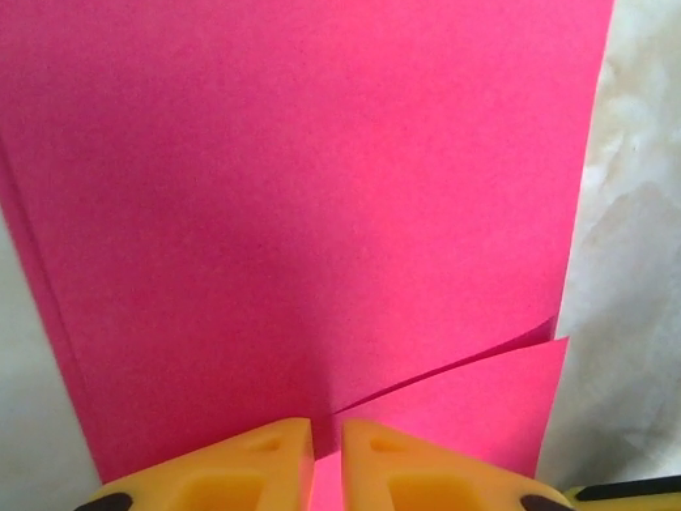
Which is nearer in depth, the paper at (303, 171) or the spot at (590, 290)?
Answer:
The paper at (303, 171) is nearer the lens.
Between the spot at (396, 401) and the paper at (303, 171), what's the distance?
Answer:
Looks like 5.2 centimetres.
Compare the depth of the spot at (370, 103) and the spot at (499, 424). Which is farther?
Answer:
I'd go with the spot at (499, 424).
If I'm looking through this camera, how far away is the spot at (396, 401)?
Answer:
I'd say 10.4 centimetres.
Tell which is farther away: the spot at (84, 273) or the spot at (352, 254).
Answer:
The more distant is the spot at (352, 254).
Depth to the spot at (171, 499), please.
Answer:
About 6.3 centimetres from the camera.
